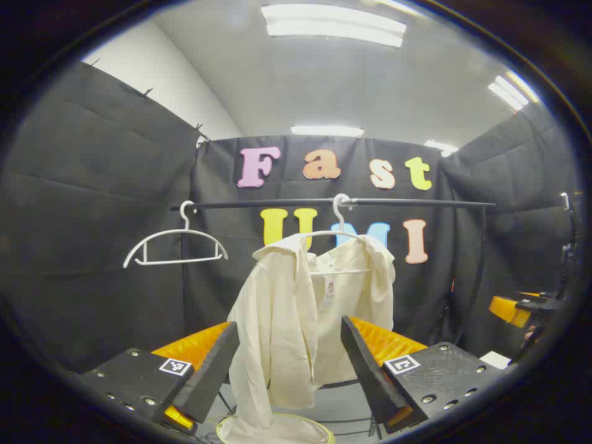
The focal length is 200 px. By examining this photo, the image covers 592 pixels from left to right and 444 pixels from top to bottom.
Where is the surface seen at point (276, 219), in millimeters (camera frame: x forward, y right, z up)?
(1165, -115, 19)

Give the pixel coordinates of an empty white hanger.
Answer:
[176,246]

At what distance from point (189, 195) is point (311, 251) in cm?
93.1

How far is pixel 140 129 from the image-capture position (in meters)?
0.792

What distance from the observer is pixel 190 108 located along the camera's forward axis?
5.209 feet

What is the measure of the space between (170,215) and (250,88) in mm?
2226

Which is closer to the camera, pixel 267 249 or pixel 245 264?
pixel 267 249

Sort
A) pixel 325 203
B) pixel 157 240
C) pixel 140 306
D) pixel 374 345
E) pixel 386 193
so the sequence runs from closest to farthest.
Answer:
1. pixel 374 345
2. pixel 325 203
3. pixel 140 306
4. pixel 157 240
5. pixel 386 193

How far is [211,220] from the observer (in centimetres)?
115.5

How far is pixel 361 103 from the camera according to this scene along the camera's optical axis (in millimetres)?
2138

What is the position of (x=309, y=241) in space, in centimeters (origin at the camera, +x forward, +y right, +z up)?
(112.1, 8.0, -12.6)

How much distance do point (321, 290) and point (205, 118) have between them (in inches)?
97.27

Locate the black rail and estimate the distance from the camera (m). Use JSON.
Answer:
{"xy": [386, 201], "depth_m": 0.438}

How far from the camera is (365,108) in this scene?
7.330 feet

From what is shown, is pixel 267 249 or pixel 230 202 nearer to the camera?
pixel 267 249

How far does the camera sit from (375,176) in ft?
3.921

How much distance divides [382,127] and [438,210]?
2231 mm

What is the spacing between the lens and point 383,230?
1.084 meters

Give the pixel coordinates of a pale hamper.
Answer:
(322, 432)

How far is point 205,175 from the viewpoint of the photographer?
127.3cm

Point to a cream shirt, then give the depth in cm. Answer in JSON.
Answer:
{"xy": [294, 321], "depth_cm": 33.6}
